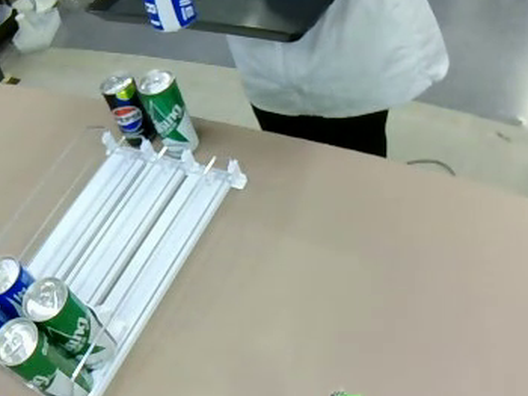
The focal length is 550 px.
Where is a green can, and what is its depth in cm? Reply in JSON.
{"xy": [50, 304], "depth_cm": 53.6}
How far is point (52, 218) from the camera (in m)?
0.812
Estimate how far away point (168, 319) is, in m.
0.655
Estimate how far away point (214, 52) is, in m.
2.438
